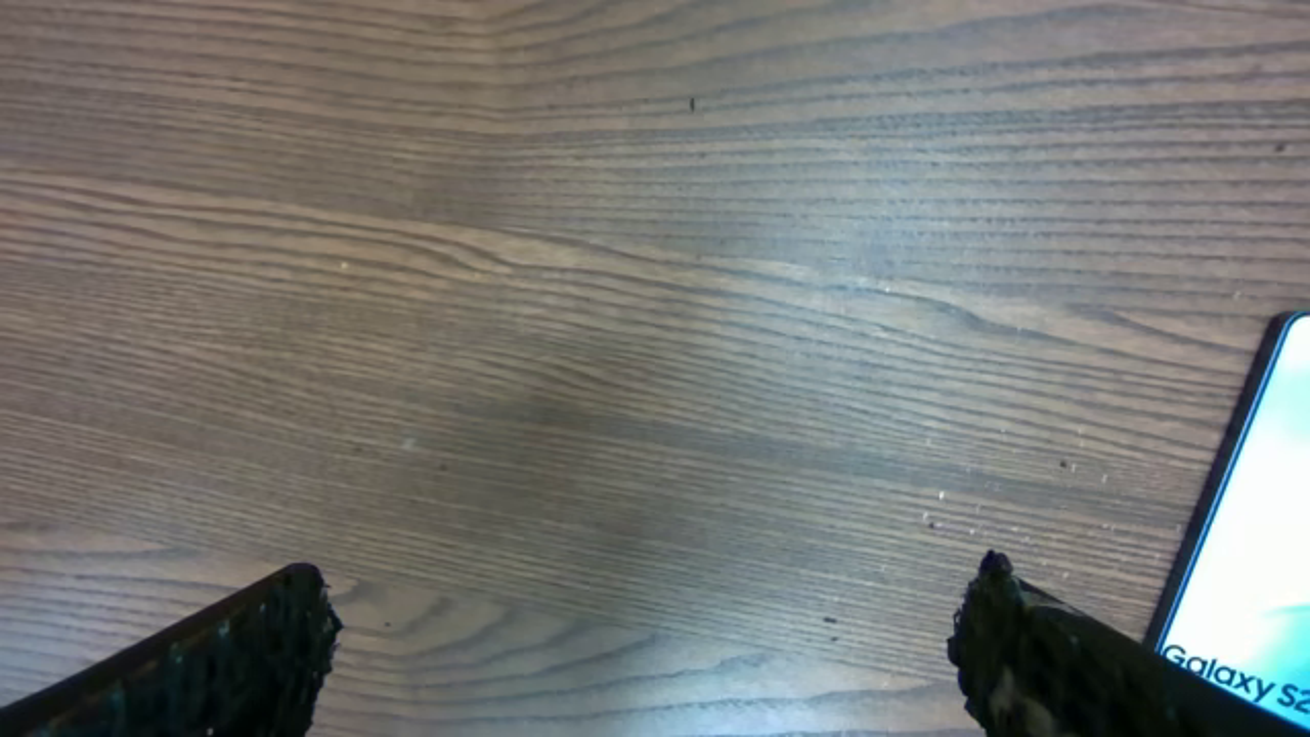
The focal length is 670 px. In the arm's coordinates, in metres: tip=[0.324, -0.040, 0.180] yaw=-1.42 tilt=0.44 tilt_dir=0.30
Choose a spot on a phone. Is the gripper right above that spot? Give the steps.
Phone: at (1231, 625)
Spot straight below the gripper: (684, 441)
Gap right in the picture: about 0.218 m
Gap up in the picture: about -0.068 m
Picture right, in the arm's axes = (cos(yaw), sin(yaw)) = (cos(-1.42), sin(-1.42)) = (0.150, -0.989)
Picture up, in the arm's axes = (-sin(yaw), cos(yaw)) = (0.989, 0.150)
Move = gap right * picture right + gap up * picture up = 0.218 * (0.150, -0.989) + (-0.068) * (0.989, 0.150) = (-0.035, -0.226) m
Target = tip + move = (0.324, -0.040) + (-0.035, -0.226) = (0.289, -0.266) m
Distance to move = sqrt((-0.035)^2 + (-0.226)^2) = 0.229 m
Lined up (within 0.02 m)? 0.229 >= 0.02, so no
